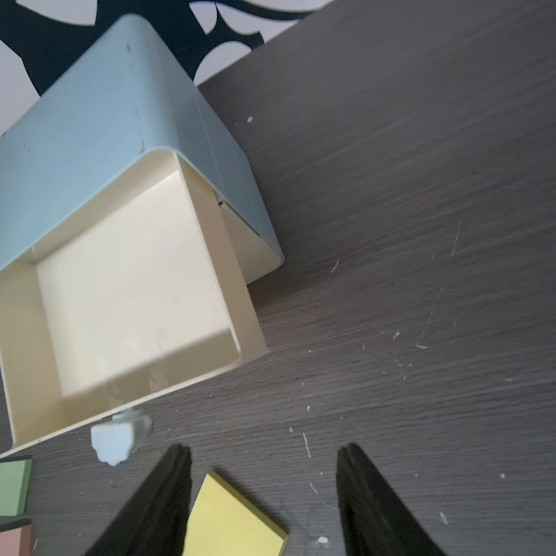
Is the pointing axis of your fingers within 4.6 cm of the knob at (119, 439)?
Nope.
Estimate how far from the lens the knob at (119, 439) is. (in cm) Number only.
16.3
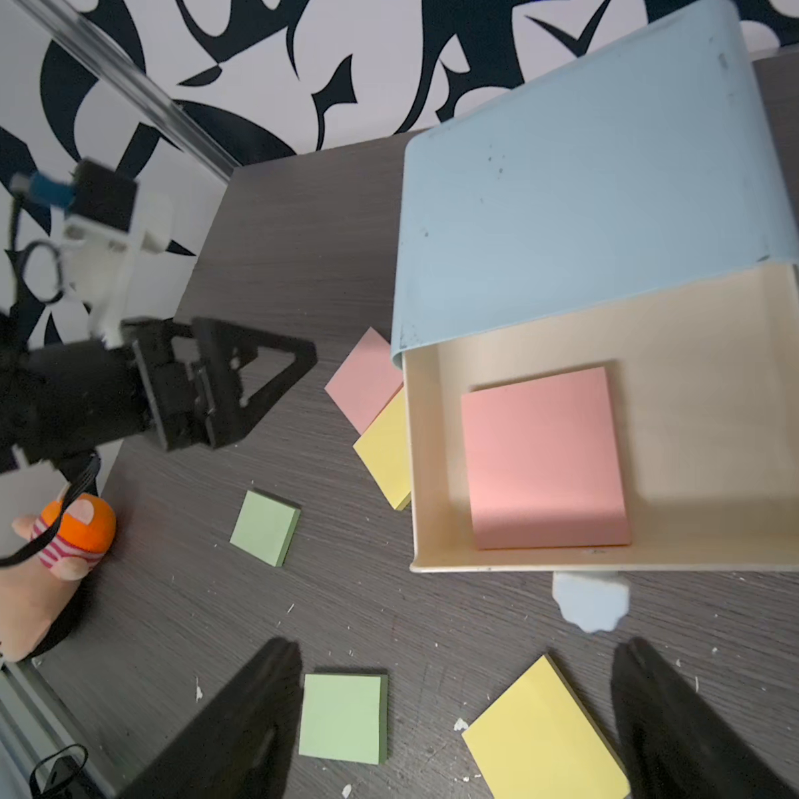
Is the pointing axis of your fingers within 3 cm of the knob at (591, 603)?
Nope.
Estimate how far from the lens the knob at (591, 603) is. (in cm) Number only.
17.8
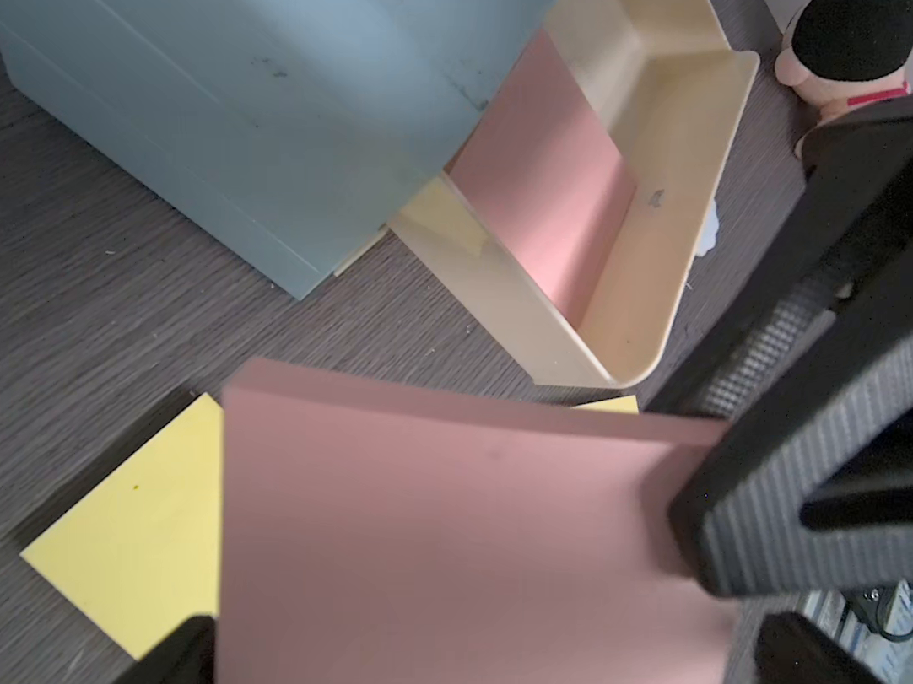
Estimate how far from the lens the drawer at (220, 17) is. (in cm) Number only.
12.7
